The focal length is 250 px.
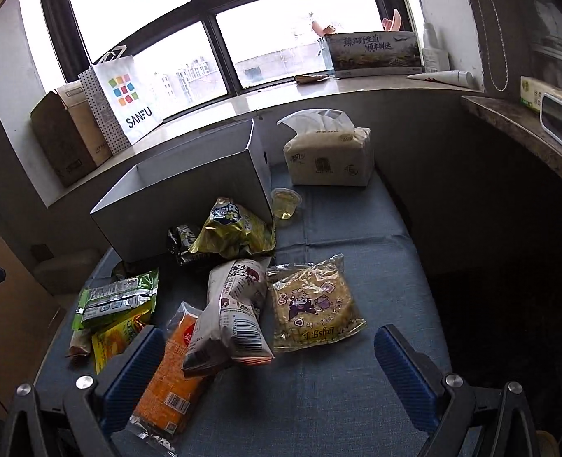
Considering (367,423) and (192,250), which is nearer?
(367,423)

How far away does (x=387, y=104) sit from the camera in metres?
0.458

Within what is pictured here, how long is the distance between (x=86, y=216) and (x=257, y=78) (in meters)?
0.870

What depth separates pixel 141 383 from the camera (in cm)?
7.3

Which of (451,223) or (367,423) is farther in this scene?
(451,223)

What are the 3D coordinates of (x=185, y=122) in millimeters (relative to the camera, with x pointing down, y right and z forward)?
(-354, -303, 734)

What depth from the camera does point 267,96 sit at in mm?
649

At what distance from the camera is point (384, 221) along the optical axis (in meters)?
0.317

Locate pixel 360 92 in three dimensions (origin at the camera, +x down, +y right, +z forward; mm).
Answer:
(-285, 166, 453)

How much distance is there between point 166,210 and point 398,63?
2.619 ft

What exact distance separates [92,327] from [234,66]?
1.061m

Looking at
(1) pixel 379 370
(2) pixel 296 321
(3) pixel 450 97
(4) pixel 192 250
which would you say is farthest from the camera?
(3) pixel 450 97

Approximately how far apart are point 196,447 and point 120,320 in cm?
19.0

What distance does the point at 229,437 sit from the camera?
6.03 inches

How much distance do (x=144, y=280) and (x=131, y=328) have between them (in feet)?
0.262

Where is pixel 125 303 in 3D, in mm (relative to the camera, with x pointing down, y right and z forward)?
(92, -200, 272)

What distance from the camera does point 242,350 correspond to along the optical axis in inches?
6.75

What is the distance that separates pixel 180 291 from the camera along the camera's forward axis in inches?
12.25

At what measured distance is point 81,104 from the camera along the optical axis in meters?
0.655

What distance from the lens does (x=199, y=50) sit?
0.863 meters

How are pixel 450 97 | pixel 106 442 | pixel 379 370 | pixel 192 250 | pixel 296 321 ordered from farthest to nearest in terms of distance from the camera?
pixel 450 97 > pixel 192 250 > pixel 296 321 > pixel 379 370 > pixel 106 442

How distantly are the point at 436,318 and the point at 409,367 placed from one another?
164 millimetres

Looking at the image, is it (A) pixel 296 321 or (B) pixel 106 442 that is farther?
(A) pixel 296 321
